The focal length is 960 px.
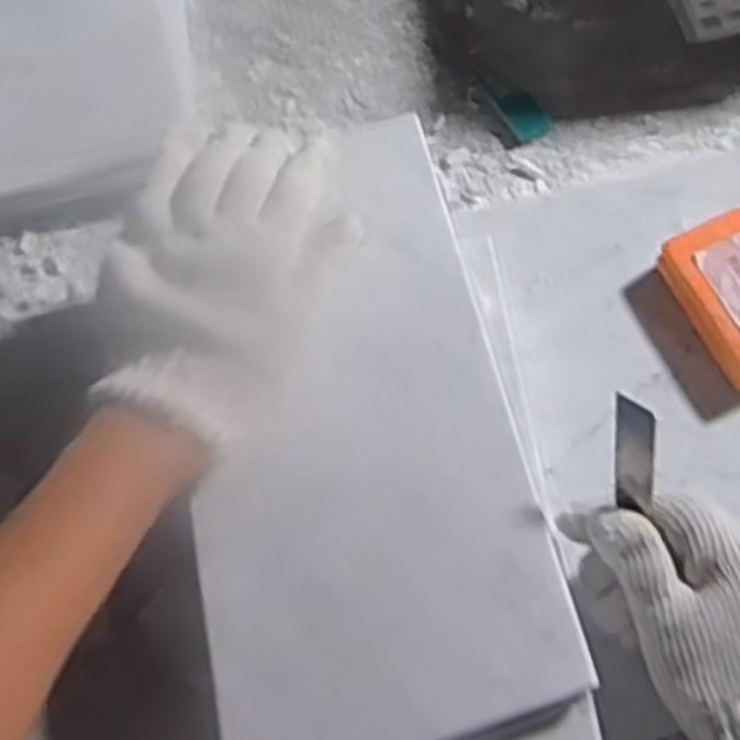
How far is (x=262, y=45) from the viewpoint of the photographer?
0.678m

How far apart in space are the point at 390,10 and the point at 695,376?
13.78 inches

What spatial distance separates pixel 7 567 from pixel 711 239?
395mm

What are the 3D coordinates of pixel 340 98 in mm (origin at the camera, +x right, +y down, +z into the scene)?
(-20, -189, 648)

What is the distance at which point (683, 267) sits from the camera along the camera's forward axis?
1.791 feet

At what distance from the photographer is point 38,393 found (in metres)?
0.581

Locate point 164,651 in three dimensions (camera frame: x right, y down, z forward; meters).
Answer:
(-0.096, 0.131, 0.524)

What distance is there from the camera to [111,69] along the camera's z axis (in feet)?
2.084

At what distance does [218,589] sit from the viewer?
44.7 centimetres

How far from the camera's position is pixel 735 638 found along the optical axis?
435 mm

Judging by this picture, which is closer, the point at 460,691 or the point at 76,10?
the point at 460,691

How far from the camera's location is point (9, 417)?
575 mm

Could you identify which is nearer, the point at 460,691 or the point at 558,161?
the point at 460,691

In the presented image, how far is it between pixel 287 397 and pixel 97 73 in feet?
1.014

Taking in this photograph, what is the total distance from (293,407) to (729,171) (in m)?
0.332

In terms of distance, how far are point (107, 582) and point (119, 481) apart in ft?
0.127

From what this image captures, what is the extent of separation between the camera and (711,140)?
0.603m

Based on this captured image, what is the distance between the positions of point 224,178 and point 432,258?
0.111 metres

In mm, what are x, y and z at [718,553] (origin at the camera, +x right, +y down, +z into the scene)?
(159, 81, 440)

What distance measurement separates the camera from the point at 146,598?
52.4cm
